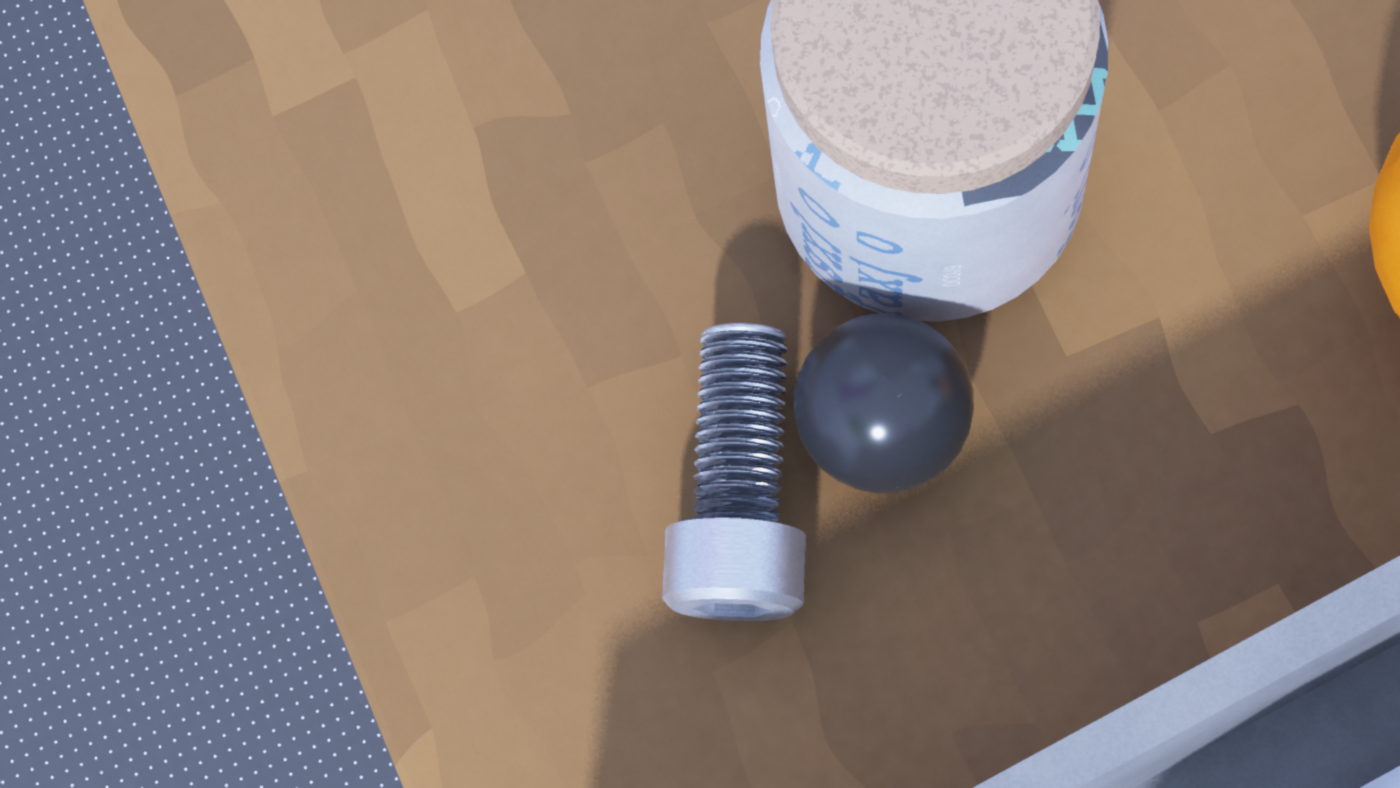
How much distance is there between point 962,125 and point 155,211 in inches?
43.57

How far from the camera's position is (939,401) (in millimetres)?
639

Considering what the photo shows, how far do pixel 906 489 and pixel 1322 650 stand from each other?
0.356 ft

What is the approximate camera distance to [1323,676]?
2.071 feet

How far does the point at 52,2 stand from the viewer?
1.668m

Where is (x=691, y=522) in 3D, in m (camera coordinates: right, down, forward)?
(-0.002, 0.028, 0.643)

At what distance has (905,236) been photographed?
614 mm

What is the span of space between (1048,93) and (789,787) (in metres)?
0.170

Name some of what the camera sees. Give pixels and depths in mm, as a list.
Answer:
- bolt (737, 489): 650 mm

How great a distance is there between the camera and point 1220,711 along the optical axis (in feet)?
1.907

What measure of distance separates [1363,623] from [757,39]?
21.0 centimetres

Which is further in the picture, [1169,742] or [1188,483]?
[1188,483]

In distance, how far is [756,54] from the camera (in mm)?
700

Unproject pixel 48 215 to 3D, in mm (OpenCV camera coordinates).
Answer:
(-359, -98, 1636)

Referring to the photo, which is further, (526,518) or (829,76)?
(526,518)

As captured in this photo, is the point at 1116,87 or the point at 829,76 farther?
the point at 1116,87

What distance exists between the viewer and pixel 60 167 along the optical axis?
1.643 m

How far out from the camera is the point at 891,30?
1.936ft
